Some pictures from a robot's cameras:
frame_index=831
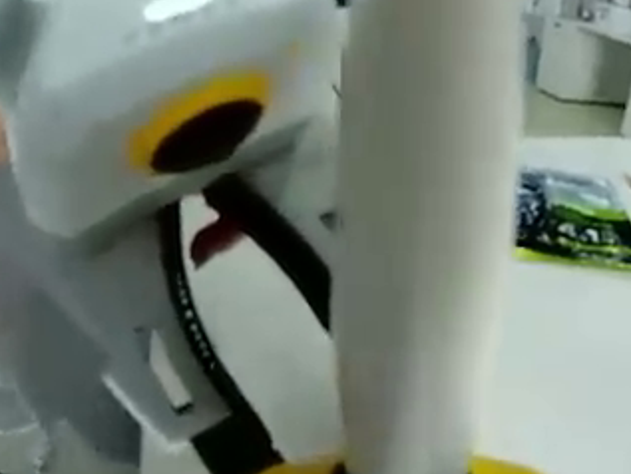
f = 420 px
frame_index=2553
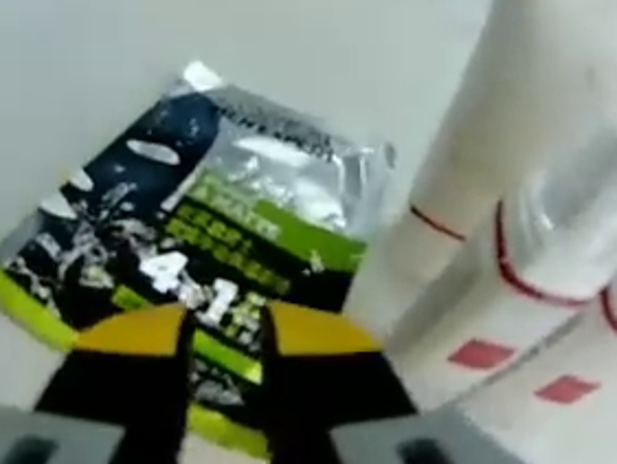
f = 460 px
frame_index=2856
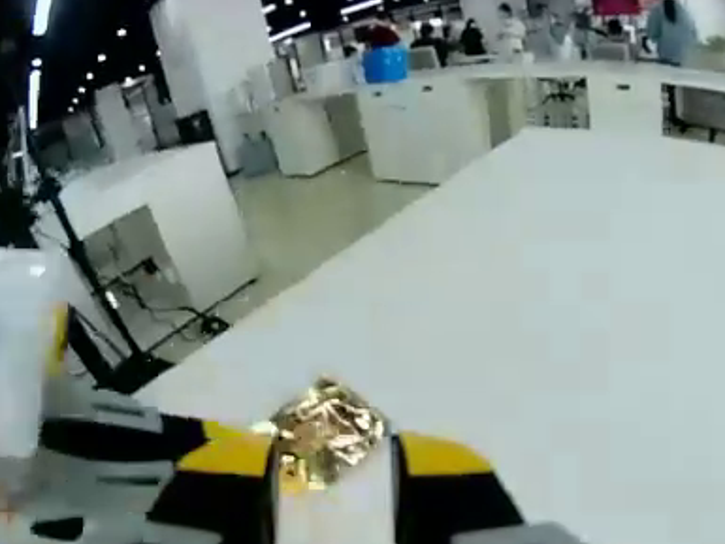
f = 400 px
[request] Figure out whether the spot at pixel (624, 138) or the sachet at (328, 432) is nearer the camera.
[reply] the sachet at (328, 432)
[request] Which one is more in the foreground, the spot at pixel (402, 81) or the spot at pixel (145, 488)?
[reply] the spot at pixel (145, 488)
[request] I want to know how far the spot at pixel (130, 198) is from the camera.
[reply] 141.8 centimeters
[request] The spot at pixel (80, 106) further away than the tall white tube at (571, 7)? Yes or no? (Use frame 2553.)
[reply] yes
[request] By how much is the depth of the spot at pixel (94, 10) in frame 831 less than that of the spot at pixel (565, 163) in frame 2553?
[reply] 3.8 centimeters
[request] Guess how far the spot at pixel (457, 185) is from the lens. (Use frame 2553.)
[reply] 14.9 centimeters
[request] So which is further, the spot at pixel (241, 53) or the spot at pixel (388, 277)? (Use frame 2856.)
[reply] the spot at pixel (241, 53)
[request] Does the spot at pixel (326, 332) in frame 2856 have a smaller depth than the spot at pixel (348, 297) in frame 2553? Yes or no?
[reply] no
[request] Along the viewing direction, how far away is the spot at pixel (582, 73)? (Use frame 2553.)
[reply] 10.5 centimeters
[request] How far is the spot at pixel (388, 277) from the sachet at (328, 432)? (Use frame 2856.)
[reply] 16.0 centimeters
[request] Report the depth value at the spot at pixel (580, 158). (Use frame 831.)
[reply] 37.8 centimeters
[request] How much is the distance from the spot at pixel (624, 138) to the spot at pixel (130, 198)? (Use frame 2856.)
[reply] 166.5 centimeters
